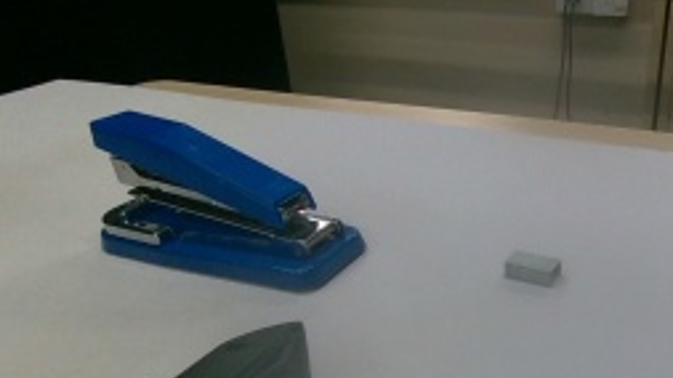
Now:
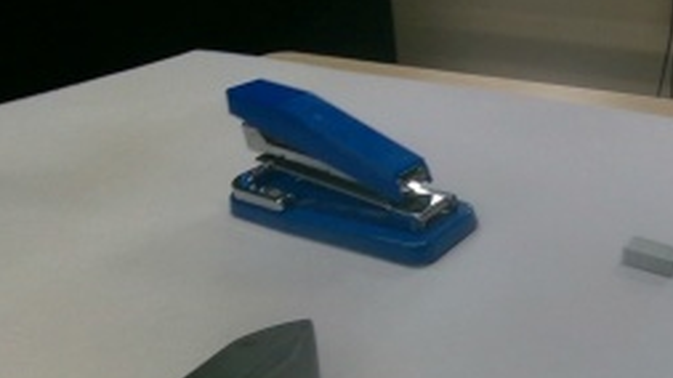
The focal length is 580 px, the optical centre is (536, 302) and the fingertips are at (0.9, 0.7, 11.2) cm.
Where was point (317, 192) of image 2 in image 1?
[197, 224]
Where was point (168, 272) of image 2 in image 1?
[33, 314]
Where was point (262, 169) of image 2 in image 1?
[135, 202]
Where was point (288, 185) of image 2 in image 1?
[165, 217]
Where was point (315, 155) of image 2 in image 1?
[192, 187]
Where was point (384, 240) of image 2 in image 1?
[269, 268]
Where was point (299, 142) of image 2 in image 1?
[174, 174]
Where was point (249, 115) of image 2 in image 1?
[118, 148]
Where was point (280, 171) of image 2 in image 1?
[156, 204]
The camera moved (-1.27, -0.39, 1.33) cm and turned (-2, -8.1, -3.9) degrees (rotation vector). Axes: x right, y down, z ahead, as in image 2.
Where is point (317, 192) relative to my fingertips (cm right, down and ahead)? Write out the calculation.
In image 1: (197, 224)
Lens distortion: small, but the parallax is too slight for a reliable depth
Depth ~ 28.3 cm
Right of the camera = (x - centre x) * depth / focal length = (317 - 536) * 28.3 / 580 = -10.7 cm
Down from the camera = (y - centre y) * depth / focal length = (192 - 302) * 28.3 / 580 = -5.4 cm
From the fingertips = (right, down, depth) - fingertips = (-10.7, -5.4, 28.3) - (0.9, 0.7, 11.2) = (-11.6, -6.1, 17.1) cm
Between the fingers? no
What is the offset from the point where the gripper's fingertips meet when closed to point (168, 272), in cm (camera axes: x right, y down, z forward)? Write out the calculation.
In image 1: (33, 314)
Lens distortion: small
Corrected for the turn = (33, 314) rotated by (2, 8.1, 3.9) degrees = (162, 265)
Disparity in y = 265 - 272 = -7 px, too small to triangulate
Depth ~ 26.3 cm
Right of the camera = (x - centre x) * depth / focal length = (168 - 536) * 26.3 / 580 = -16.7 cm
Down from the camera = (y - centre y) * depth / focal length = (272 - 302) * 26.3 / 580 = -1.4 cm
From the fingertips = (right, down, depth) - fingertips = (-16.7, -1.4, 26.3) - (0.9, 0.7, 11.2) = (-17.6, -2.1, 15.1) cm
Between the fingers? no
